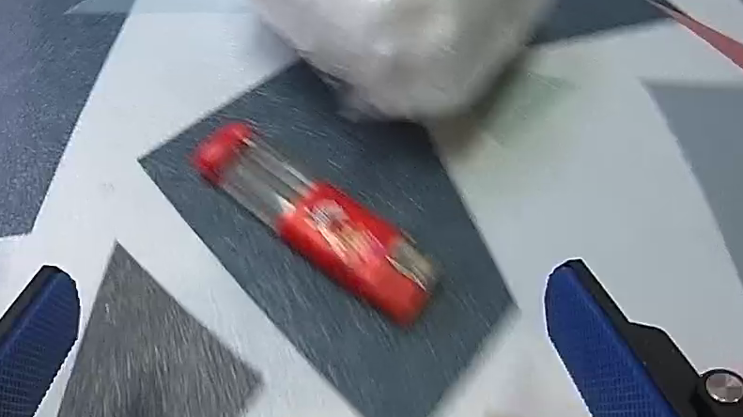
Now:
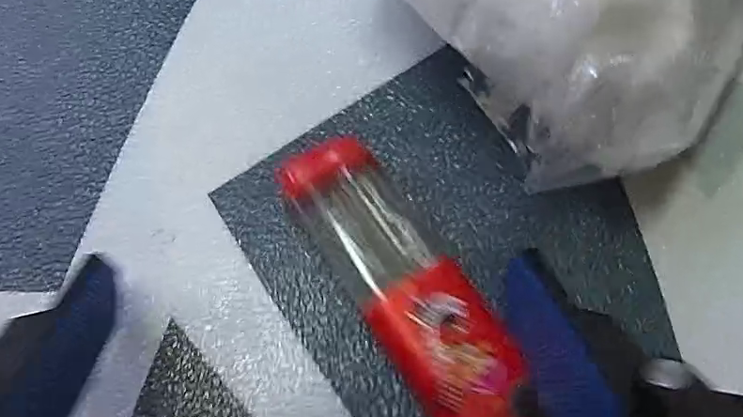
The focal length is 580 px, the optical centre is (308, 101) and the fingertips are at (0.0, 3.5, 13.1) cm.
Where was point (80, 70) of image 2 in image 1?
[34, 85]
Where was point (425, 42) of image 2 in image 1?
[289, 55]
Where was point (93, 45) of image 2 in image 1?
[43, 67]
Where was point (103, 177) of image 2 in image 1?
[59, 155]
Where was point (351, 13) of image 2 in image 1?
[234, 37]
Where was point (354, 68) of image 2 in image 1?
[237, 72]
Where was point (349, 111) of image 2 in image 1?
[235, 102]
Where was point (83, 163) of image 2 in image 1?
[42, 146]
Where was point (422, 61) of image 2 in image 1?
[287, 68]
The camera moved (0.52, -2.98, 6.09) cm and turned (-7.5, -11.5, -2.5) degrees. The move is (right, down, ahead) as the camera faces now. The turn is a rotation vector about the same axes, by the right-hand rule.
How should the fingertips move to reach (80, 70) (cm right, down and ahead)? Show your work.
Match in image 1: (34, 85)
Lens distortion: too large to triangulate
Estimated depth ≈ 16.3 cm
Right of the camera ≈ -6.8 cm
Down from the camera ≈ -0.9 cm
Offset = (right, down, depth) − fingertips = (-6.8, -0.9, 16.3) − (0.0, 3.5, 13.1) = (-6.8, -4.4, 3.2) cm
Between the fingers? no
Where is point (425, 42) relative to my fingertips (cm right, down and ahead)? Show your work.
Match in image 1: (289, 55)
Lens distortion: small
Without the rotation = (289, 55) rotated by (7.5, 11.5, 2.5) degrees = (411, -22)
Disparity in y = -22 − 42 = -64 px
Pixels from centre = -22 − 101 = -123 px
Depth = (focal length × move down − pixels from centre × move ahead) ÷ disparity = (580 × (-2.98) − (-123) × 6.09) ÷ (-64) = (-1728.4 − (-749.07)) ÷ (-64) = -979.33 ÷ (-64) = 15.3 cm
Right of the camera = (x − centre x) × depth ÷ focal length = (425 − 308) × 15.3 ÷ 580 = 3.1 cm
Down from the camera = (y − centre y) × depth ÷ focal length = (42 − 101) × 15.3 ÷ 580 = -1.6 cm
Offset = (right, down, depth) − fingertips = (3.1, -1.6, 15.3) − (0.0, 3.5, 13.1) = (3.1, -5.1, 2.2) cm
Between the fingers? no
